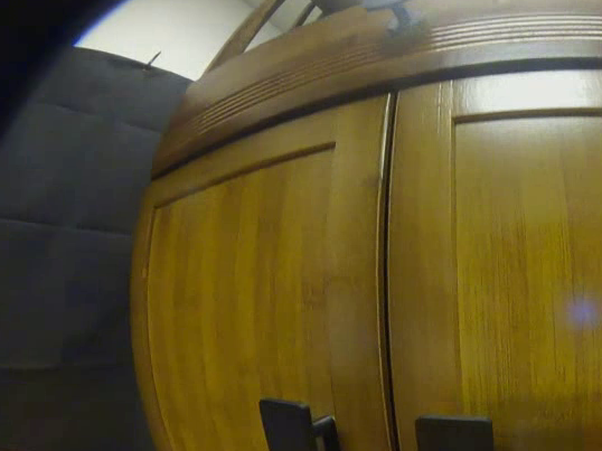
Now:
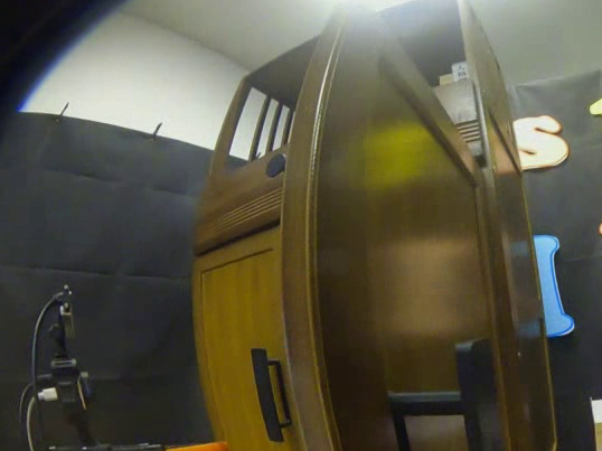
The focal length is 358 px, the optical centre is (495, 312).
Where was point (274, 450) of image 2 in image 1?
hidden
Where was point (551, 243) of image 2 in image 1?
hidden
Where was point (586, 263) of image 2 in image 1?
out of view
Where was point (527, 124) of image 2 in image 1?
hidden
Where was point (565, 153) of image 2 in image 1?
out of view
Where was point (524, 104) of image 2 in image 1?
hidden
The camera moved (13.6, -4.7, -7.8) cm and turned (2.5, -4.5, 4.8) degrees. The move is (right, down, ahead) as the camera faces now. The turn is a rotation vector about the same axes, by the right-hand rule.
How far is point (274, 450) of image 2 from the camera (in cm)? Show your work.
Match in image 1: hidden, so can't triangulate
Depth by eye: about 44.1 cm
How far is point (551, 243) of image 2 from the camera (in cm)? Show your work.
Match in image 1: hidden, so can't triangulate
Depth by eye: about 94.0 cm
